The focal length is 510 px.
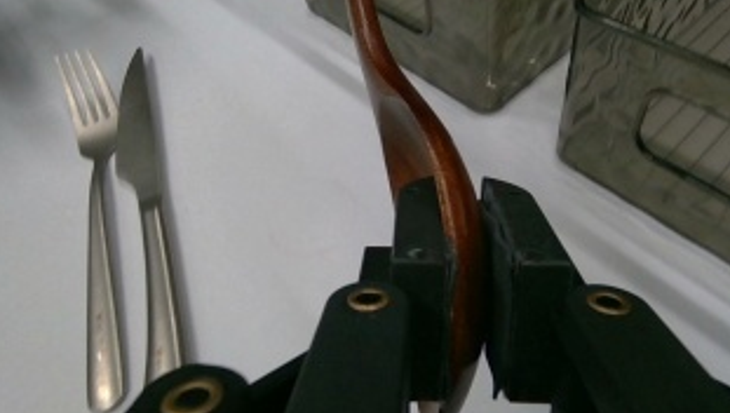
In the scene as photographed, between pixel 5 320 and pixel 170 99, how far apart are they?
5.11 inches

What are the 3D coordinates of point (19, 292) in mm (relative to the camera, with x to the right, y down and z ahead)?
(-145, 36, 230)

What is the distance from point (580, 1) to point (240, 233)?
6.34 inches

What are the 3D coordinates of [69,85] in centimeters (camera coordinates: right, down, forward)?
(-17.2, -7.1, 30.9)

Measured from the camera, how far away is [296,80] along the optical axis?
0.910 ft

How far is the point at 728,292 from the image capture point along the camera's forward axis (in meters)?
0.169

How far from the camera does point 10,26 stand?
362mm

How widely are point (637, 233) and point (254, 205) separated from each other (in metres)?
0.160

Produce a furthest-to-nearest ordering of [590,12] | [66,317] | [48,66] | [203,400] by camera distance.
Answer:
[48,66]
[66,317]
[590,12]
[203,400]

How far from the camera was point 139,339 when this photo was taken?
205 mm

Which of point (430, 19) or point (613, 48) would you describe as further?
point (430, 19)

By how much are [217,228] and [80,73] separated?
0.165m

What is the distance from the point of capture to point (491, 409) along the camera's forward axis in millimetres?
164

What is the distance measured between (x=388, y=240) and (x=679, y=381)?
159 mm

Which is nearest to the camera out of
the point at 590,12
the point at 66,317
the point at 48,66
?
the point at 590,12

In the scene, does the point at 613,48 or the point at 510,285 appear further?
the point at 613,48

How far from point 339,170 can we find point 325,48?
3.65 inches

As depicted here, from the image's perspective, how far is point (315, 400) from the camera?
2.00 inches

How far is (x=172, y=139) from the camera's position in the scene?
0.881ft

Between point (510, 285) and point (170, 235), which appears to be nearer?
point (510, 285)

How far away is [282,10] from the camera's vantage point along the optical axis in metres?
0.320

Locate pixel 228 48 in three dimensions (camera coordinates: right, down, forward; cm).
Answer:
(-8.0, -9.5, 30.7)

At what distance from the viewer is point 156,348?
7.83 inches
